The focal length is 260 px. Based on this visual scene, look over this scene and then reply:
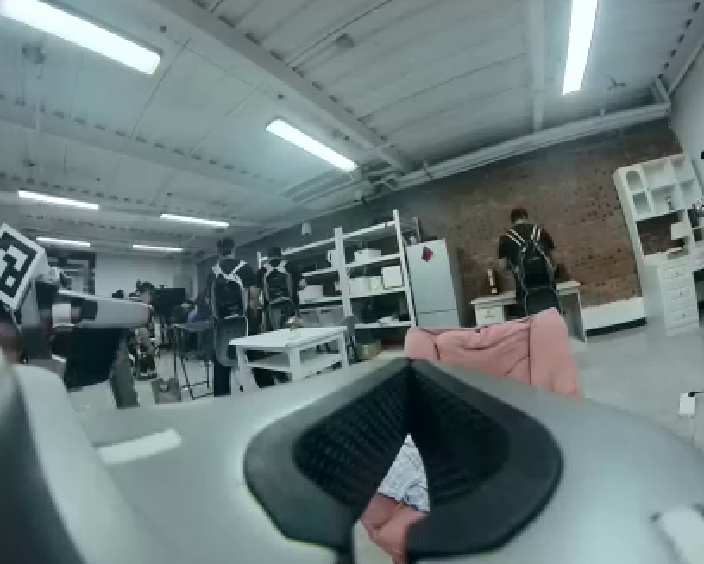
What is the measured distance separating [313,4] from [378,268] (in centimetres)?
317.0

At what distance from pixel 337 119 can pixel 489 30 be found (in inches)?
63.90

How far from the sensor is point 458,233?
334.2 centimetres

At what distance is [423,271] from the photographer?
120.44 inches

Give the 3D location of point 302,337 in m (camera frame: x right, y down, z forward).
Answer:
(-0.367, 0.410, 1.996)

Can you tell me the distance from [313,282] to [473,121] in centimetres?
351.6

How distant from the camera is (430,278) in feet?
9.885

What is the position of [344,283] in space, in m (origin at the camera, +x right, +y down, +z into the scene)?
(-0.113, 0.026, 3.806)

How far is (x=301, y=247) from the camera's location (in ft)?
14.212

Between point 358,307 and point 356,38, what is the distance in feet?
10.596

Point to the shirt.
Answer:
[401, 473]

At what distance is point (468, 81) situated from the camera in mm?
1877

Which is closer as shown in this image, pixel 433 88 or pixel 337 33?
pixel 337 33

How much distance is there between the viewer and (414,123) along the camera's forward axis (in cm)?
262.9

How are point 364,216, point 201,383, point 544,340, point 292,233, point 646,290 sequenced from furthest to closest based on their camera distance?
1. point 292,233
2. point 364,216
3. point 201,383
4. point 646,290
5. point 544,340

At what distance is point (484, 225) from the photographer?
3107 millimetres

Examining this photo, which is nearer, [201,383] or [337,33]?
[337,33]

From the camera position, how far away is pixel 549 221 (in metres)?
2.563
